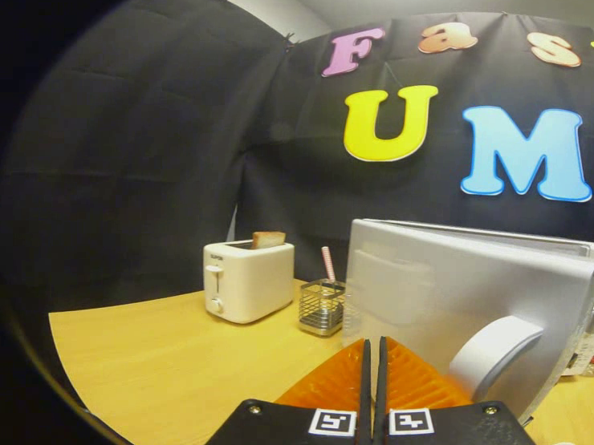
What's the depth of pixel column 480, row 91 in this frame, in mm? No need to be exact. 530
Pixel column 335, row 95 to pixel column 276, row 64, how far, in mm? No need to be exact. 517
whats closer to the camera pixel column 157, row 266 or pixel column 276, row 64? pixel column 157, row 266
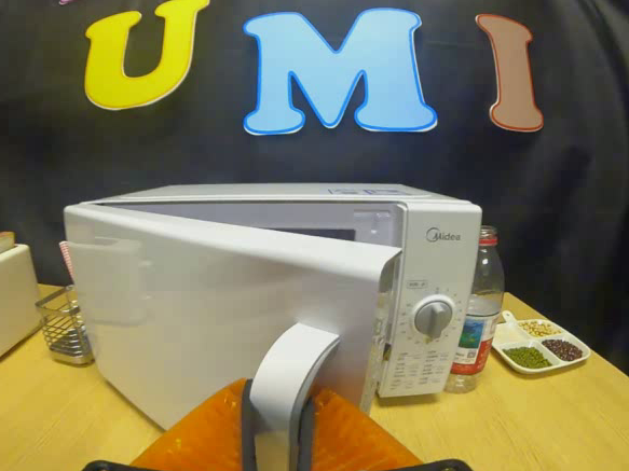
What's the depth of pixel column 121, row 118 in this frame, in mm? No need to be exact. 613
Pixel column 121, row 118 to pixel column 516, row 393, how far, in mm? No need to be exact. 853
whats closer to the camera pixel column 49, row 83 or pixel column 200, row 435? pixel column 200, row 435
